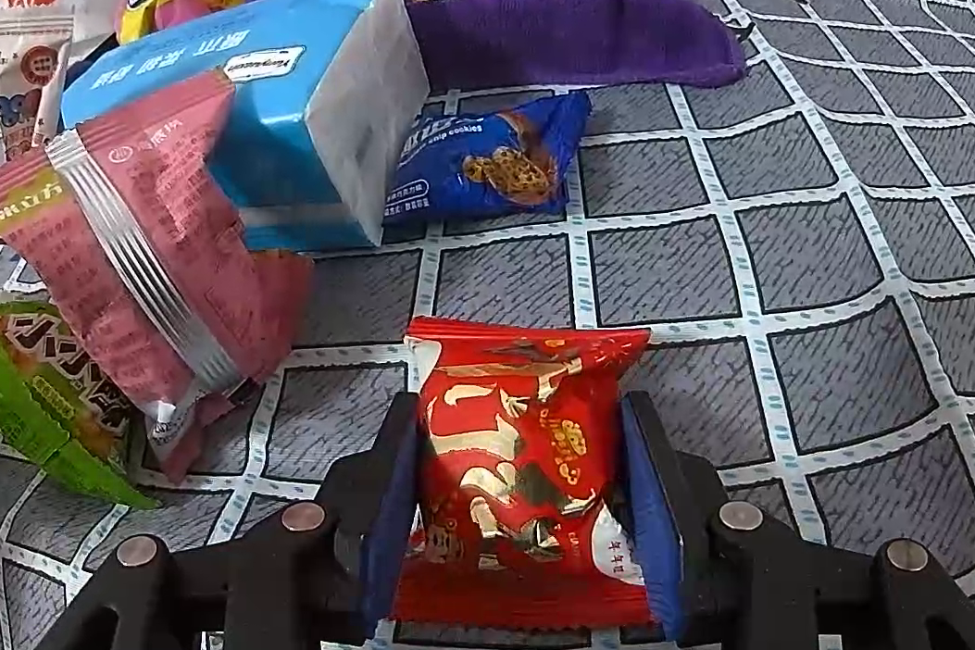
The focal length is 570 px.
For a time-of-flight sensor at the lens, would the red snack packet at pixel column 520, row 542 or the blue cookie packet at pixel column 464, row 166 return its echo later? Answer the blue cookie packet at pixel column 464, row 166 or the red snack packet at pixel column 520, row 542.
The blue cookie packet
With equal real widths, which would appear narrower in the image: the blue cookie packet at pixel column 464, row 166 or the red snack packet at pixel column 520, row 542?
The blue cookie packet
